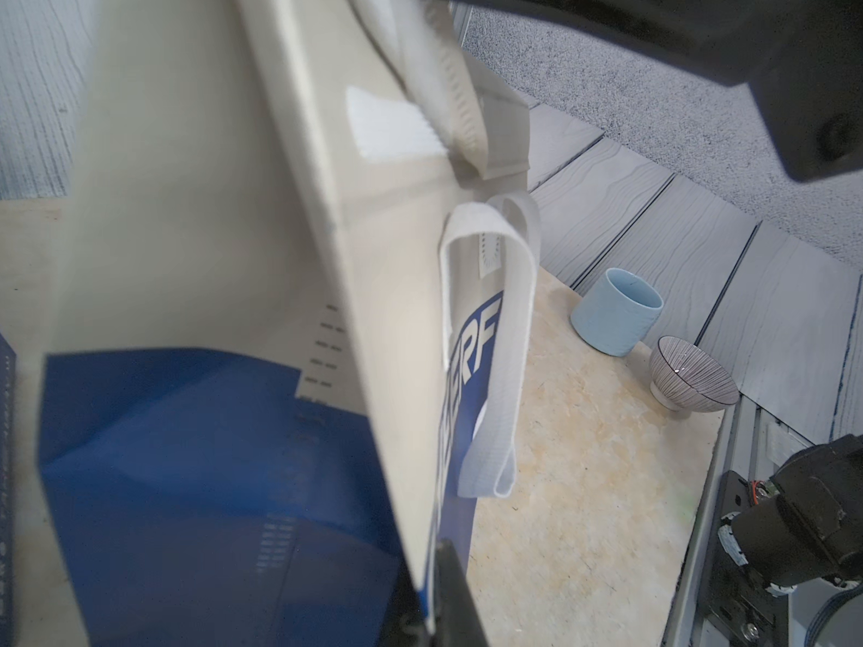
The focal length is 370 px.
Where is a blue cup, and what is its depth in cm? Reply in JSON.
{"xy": [616, 312], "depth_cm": 50.9}
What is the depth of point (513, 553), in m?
0.298
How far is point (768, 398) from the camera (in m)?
0.570
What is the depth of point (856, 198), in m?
0.457
